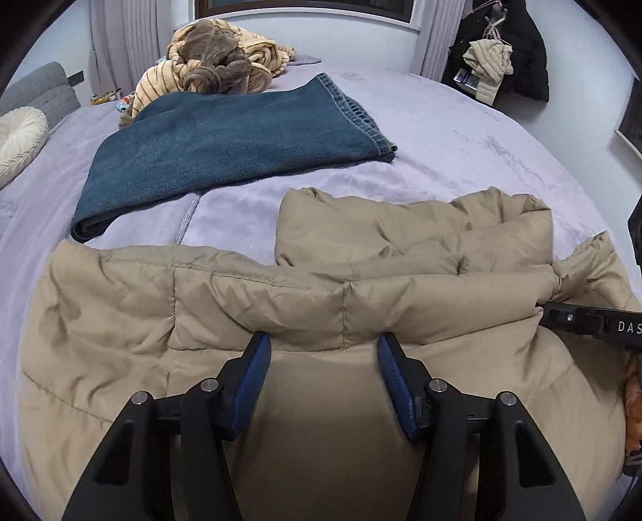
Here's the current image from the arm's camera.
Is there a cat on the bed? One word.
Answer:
No
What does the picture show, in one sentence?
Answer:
Two dark grippers with blue pads are held over a tan padded garment on a bed with other clothes lying on it.
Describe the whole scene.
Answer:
A bedroom is seen through a wide-angle camera, with black and blue gripper jaws over a puffy tan garment on a pale purple bed. A folded piece of dark blue denim and a heap of striped and brown fabric lie further back. Curtains frame a window behind the bed, and dark clothing hangs on the wall to the right.
Say the depth of the lavender bed located at <462, 160>.
Answer:
33.7cm.
Find the depth of the tan puffer jacket located at <281, 301>.
Answer:
10.5cm.
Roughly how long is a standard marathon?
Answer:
About 42 kilometres
